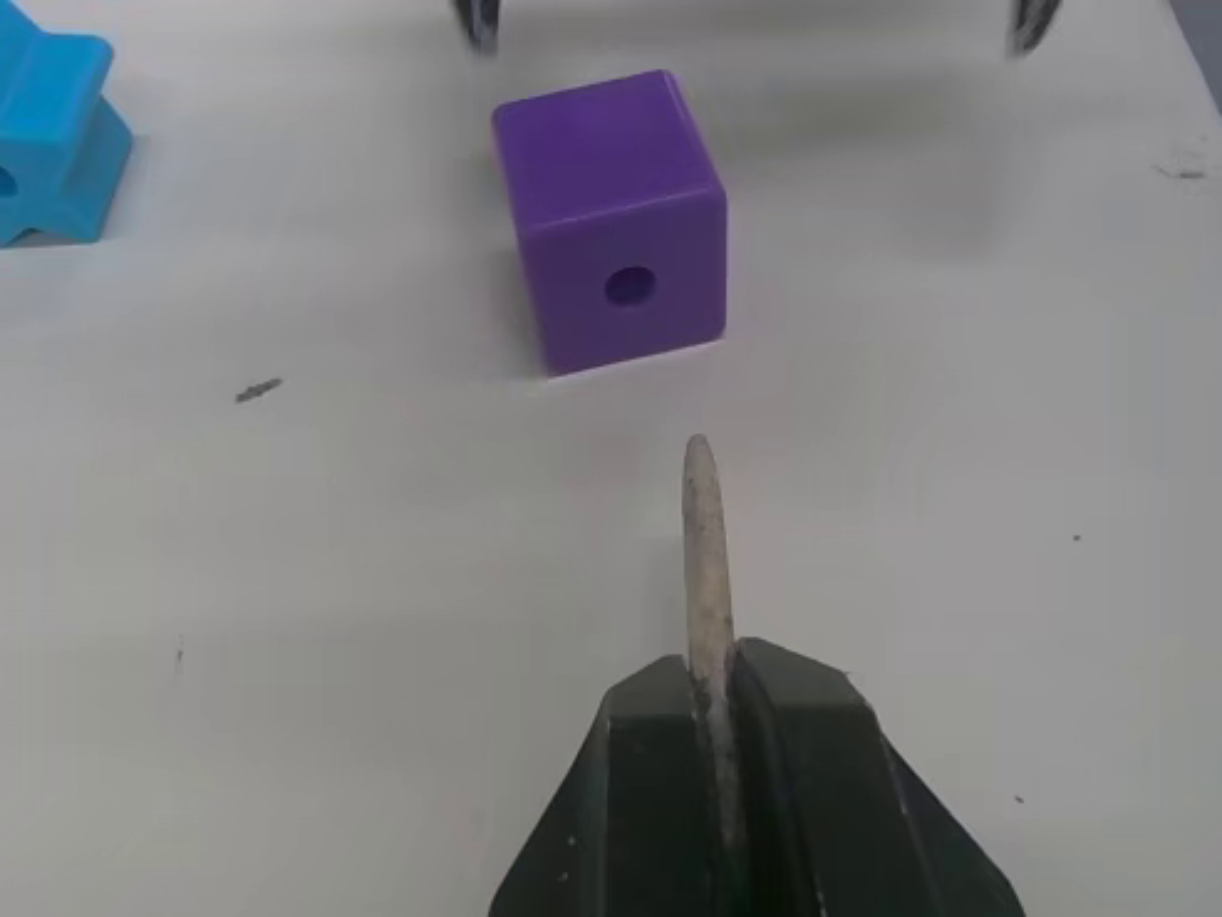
Suppose an object were set at the exact midpoint of the purple cube near (618, 199) and the blue block near (8, 125). Would it show up left of the purple cube near (618, 199) in the image?
yes

If the purple cube near (618, 199) should be pushed toward the blue block near (8, 125), do the fingers go on its left or right side in the camera image?
right

